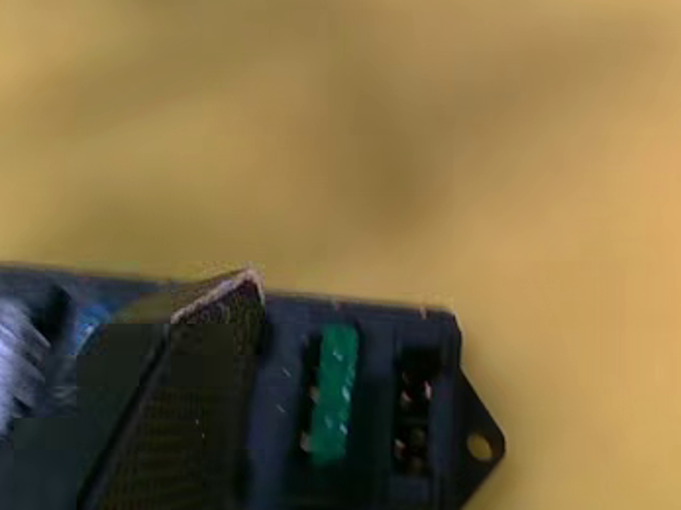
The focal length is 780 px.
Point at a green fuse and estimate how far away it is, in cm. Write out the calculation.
Position in the image: (338, 356)
Opposite edges: (326, 463), (342, 324)
Apparent span = √((342 − 326)² + (463 − 324)²) = 140 px
Real span ≈ 2.2 cm
Depth = focal length × real span / apparent span = 780 × 2.2 / 140 = 12.3 cm
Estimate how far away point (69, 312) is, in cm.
12.1
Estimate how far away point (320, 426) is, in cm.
12.0
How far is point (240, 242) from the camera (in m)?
0.159
